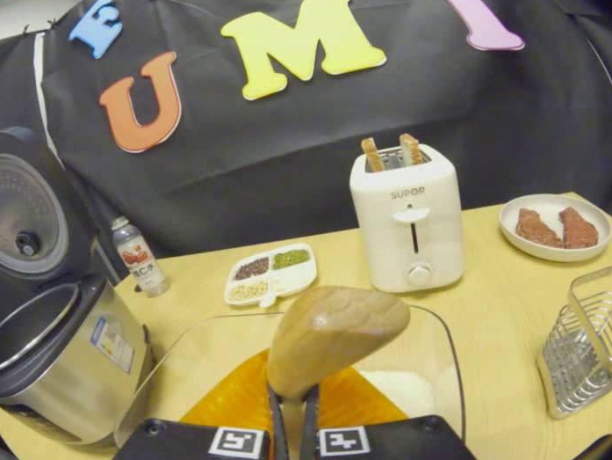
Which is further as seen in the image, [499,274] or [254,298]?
[254,298]

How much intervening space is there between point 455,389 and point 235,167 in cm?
66.3

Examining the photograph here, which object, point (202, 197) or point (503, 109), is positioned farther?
point (202, 197)

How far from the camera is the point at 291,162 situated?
640 millimetres

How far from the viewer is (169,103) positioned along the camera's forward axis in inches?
24.58

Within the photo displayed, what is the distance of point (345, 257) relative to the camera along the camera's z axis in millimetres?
489

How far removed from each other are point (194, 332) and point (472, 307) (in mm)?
379

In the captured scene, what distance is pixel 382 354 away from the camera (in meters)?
0.254

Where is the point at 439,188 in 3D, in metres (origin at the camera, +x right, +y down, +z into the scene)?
(0.146, -0.052, 0.282)

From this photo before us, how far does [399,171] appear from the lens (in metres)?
0.311

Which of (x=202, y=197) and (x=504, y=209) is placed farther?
(x=202, y=197)

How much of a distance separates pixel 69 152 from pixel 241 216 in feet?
2.386

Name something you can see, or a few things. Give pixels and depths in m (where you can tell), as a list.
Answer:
- small bottle [137, 257]: 0.488 m
- wire chopstick holder [601, 340]
- tan wooden spoon [333, 336]: 0.077 m

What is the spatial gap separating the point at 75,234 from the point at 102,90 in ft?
2.376

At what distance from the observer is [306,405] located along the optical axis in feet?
0.302

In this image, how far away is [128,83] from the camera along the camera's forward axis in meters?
0.608

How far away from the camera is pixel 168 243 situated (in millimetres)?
786

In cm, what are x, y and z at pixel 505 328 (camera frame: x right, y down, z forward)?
(22.0, 11.7, 23.3)
